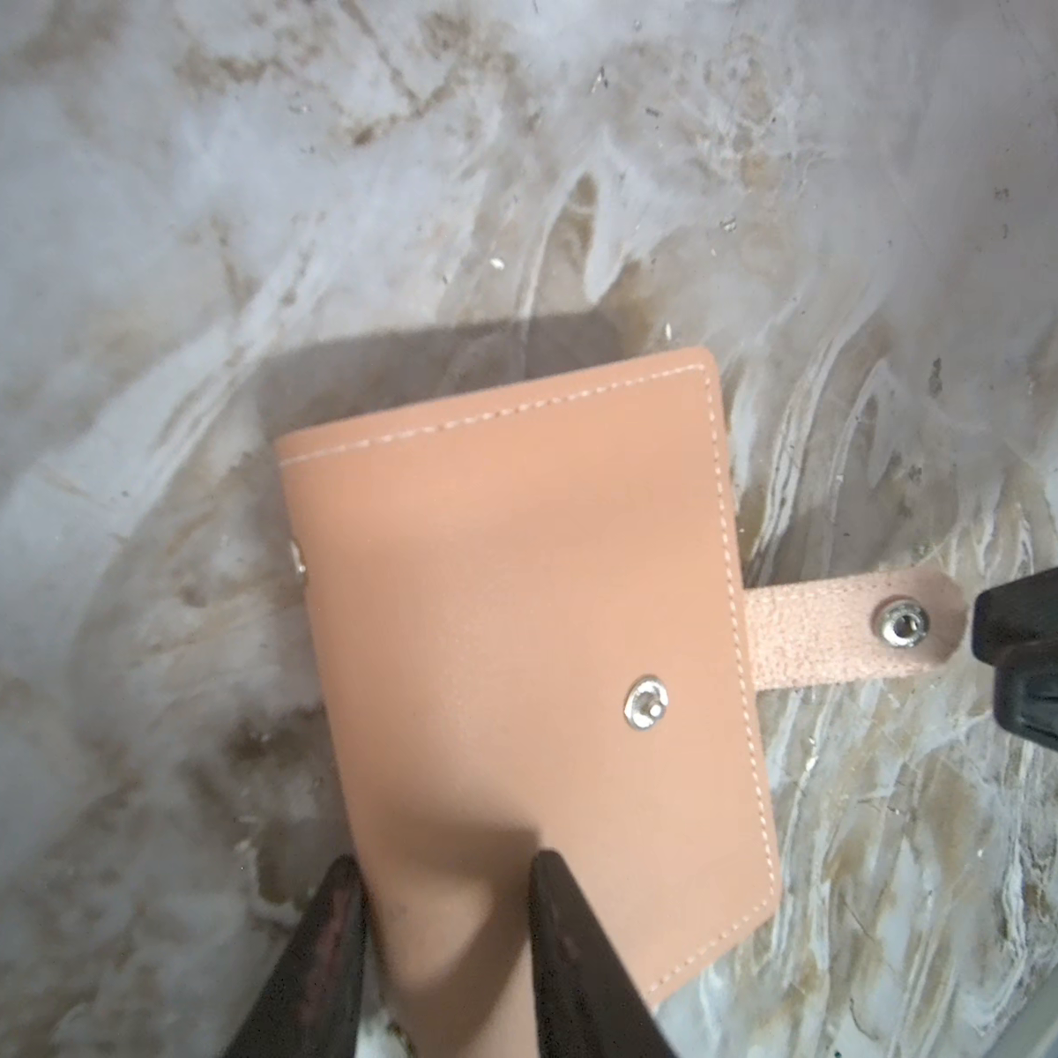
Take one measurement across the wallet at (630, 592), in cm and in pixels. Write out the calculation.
Real size ≈ 10.0 cm
Edge pixels: (584, 370), (709, 962)
Apparent size = √((709 − 584)² + (962 − 370)²) = 605 px
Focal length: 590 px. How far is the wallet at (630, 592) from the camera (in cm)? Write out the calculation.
Distance from the camera = focal length × real size ÷ apparent size = 590 × 10.0 ÷ 605 = 9.8 cm
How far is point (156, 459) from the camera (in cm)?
8.1
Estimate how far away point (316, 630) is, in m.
0.080
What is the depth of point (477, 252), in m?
0.101
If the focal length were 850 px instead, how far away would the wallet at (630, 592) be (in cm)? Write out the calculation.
Distance from the camera = focal length × real size ÷ apparent size = 850 × 10.0 ÷ 605 = 14.0 cm
